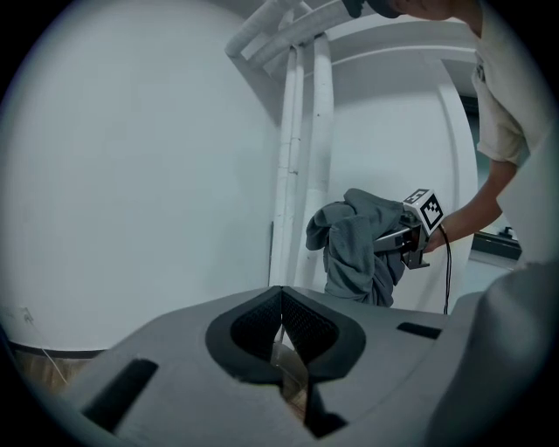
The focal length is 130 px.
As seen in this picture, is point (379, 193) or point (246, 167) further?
point (246, 167)

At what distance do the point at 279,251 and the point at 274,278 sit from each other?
179 mm

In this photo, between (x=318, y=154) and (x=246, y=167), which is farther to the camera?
(x=246, y=167)

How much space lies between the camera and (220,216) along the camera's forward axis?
0.71 m

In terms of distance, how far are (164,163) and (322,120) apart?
0.71m

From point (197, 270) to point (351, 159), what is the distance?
1024 mm

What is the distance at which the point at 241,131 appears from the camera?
26.93 inches

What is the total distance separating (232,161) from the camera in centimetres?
69.4

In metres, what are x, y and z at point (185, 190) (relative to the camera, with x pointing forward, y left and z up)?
(0.559, 0.466, 0.157)

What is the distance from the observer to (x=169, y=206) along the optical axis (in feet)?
1.72

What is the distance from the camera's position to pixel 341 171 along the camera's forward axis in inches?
23.99

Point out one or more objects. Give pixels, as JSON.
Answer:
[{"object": "garment", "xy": [358, 248]}]

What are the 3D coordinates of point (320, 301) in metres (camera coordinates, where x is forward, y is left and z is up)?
(0.078, -0.026, -0.053)

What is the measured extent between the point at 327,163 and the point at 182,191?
67.2 cm

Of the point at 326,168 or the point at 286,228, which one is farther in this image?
the point at 286,228

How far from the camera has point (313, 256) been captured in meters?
0.50

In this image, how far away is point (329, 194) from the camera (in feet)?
2.17

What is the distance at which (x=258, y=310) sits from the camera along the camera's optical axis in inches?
3.01
